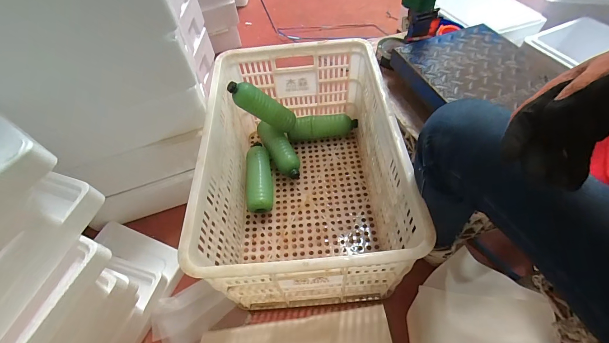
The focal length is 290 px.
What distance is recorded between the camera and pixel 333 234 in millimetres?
790

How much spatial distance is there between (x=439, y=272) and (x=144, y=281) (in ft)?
2.31

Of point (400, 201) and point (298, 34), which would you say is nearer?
point (400, 201)

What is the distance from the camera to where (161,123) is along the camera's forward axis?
69.0 cm

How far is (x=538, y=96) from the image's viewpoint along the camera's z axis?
0.29 m

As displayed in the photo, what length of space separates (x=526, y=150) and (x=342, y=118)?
2.226 feet

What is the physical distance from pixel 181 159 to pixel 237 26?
2.425 feet

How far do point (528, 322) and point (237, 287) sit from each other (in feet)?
2.00

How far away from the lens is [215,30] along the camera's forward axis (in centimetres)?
123.5

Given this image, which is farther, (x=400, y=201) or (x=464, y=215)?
(x=400, y=201)

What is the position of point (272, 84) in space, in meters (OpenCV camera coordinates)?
(-0.095, -0.257, 0.856)

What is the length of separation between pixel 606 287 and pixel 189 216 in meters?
0.58

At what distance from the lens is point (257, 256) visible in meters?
0.76

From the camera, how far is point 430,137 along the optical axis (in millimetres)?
398

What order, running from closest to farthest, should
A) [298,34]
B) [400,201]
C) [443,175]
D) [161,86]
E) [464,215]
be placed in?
1. [443,175]
2. [464,215]
3. [400,201]
4. [161,86]
5. [298,34]

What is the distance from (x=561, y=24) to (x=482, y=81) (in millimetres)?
662

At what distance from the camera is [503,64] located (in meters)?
0.74

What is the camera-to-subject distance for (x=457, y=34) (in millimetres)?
834

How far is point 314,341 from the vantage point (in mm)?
578

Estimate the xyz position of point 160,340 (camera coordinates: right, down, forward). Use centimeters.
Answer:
(-33.1, 38.8, 66.5)

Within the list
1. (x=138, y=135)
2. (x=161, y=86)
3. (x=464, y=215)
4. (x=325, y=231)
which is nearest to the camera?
(x=464, y=215)

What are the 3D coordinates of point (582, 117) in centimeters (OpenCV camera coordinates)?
(24.8, -4.8, 25.8)

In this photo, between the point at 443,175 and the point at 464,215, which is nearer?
the point at 443,175
